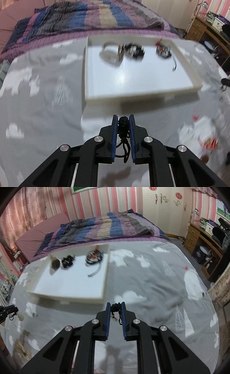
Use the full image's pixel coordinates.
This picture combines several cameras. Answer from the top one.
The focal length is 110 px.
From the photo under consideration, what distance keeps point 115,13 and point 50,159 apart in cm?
139.8

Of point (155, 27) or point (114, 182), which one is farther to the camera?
point (155, 27)

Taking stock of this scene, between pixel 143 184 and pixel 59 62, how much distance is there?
0.369m

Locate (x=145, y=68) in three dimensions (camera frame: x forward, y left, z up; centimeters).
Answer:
(30.7, -8.9, 7.4)

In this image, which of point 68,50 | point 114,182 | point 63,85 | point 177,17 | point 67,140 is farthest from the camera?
point 177,17

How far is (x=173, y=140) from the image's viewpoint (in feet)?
0.663

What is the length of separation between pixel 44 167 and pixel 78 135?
162 mm

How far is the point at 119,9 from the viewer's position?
1178 millimetres

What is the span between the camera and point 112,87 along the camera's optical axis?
0.262m

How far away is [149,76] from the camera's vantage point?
0.290 metres

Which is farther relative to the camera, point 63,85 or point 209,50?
point 209,50

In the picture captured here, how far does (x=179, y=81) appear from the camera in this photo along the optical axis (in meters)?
0.294

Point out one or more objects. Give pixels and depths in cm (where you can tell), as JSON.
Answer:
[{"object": "red-and-black bracelet", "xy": [164, 51]}, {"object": "grey patterned bedspread", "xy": [42, 113], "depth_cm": 21.1}, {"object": "white tray", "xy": [141, 96], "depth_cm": 23.0}, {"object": "white band", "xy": [108, 56]}, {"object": "knotted black cord", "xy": [123, 123]}]

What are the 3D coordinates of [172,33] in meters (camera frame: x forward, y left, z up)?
(1.006, -0.645, 0.685)

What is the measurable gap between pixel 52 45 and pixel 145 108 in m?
0.384

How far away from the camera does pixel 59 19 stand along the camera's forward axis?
0.990 meters

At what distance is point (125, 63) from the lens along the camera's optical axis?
0.308m

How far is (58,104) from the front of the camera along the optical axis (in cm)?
22.6
